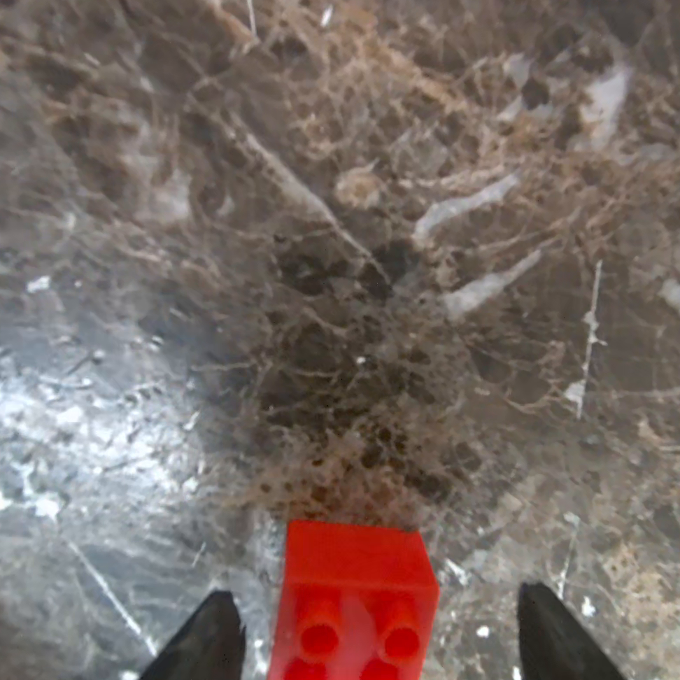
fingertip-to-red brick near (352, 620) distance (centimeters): 0.7
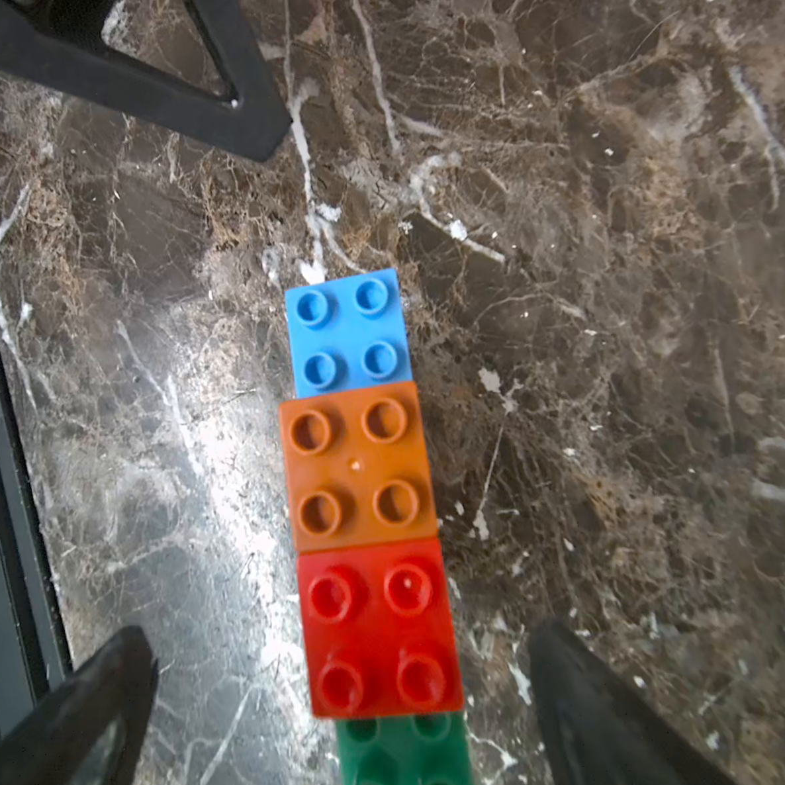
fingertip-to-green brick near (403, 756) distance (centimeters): 2.9
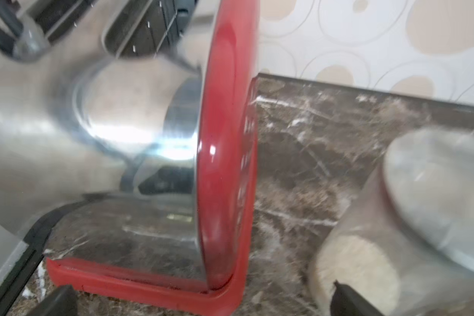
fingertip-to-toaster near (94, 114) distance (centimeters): 8.3
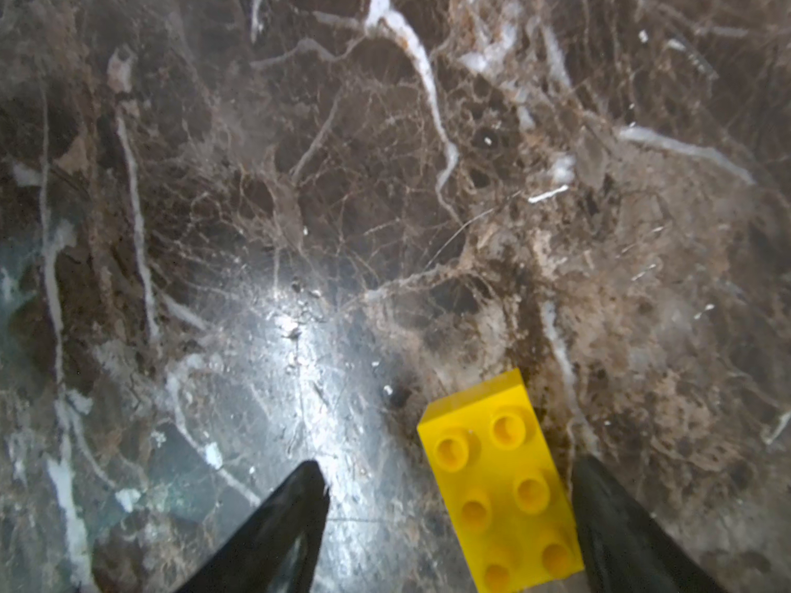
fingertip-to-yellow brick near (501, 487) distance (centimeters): 1.4
